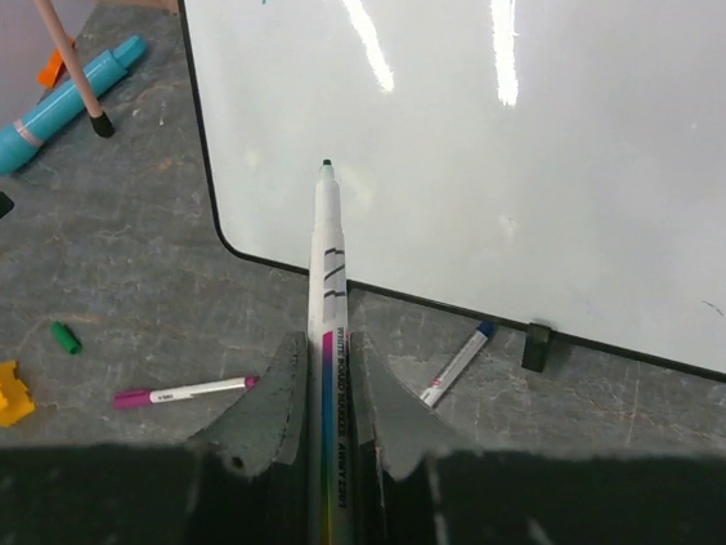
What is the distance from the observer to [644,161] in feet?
0.908

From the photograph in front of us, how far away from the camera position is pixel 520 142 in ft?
0.993

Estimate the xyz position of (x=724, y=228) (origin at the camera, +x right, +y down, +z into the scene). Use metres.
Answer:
(0.172, -0.021, 0.272)

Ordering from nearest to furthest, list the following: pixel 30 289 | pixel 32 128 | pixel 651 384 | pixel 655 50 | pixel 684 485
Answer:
1. pixel 684 485
2. pixel 655 50
3. pixel 651 384
4. pixel 30 289
5. pixel 32 128

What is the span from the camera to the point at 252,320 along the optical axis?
0.456m

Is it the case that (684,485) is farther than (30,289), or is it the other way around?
(30,289)

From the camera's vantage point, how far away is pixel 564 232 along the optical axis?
0.312 meters

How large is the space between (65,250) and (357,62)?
408mm

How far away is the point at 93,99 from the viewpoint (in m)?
0.572

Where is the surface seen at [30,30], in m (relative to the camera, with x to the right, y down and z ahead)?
(-0.437, -0.318, 0.708)

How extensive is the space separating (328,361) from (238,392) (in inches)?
13.37

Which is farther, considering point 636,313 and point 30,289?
point 30,289

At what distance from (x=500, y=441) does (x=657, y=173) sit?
183 mm

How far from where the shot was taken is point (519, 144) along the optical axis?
304mm

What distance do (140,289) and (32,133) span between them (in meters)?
0.267

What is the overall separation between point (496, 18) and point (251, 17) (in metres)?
0.160

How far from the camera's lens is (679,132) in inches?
10.39

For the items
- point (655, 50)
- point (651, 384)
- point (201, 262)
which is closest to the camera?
point (655, 50)

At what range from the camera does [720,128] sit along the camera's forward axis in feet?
0.839

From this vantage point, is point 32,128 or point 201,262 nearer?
point 201,262

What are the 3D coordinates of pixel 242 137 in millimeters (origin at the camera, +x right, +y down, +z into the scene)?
(-87, -97, 398)

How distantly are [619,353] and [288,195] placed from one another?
238 millimetres

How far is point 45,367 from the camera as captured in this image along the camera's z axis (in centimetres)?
52.5
